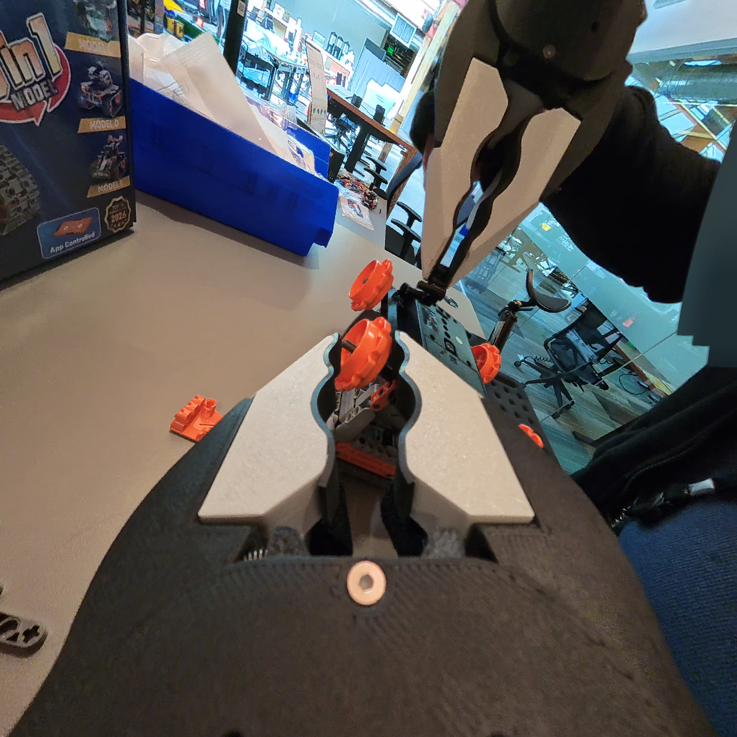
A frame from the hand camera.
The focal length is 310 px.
[request] The surface at [12, 20] or the blue bin at pixel [231, 171]: which one is farther away from the camera?
[reply] the blue bin at pixel [231, 171]
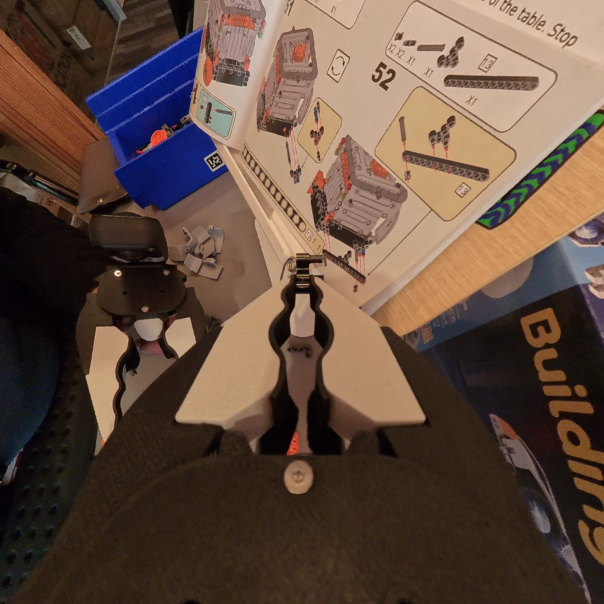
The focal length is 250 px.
[request] The surface at [478, 355] or the open instruction booklet at pixel [376, 131]: which one is farther away from the camera?
[reply] the surface at [478, 355]
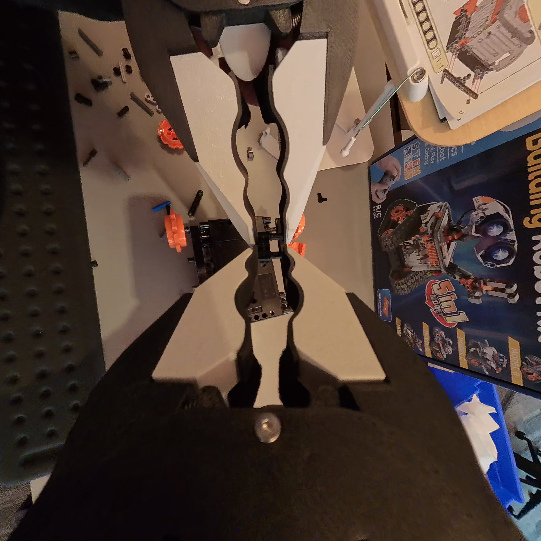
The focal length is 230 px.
[request] The surface at [239, 198] or the instruction booklet at pixel [474, 50]: which one is farther away from the camera?
[reply] the instruction booklet at pixel [474, 50]
